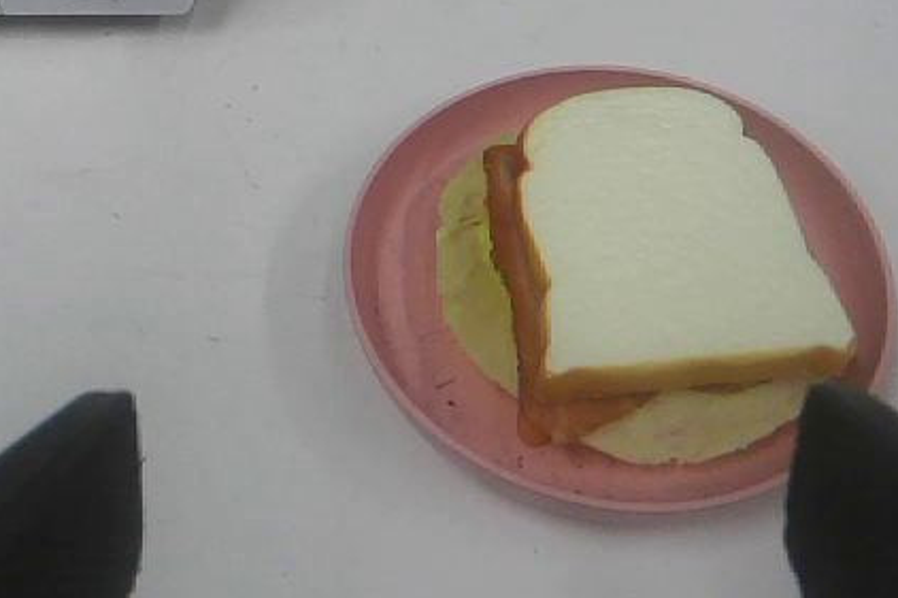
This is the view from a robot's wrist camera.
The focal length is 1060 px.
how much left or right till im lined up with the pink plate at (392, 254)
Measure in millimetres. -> Left 24 mm.
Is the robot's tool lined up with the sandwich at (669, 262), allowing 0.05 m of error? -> No.
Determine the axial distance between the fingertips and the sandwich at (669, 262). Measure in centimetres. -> 24.1 cm.
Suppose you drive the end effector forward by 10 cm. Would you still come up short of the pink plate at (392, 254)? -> Yes.
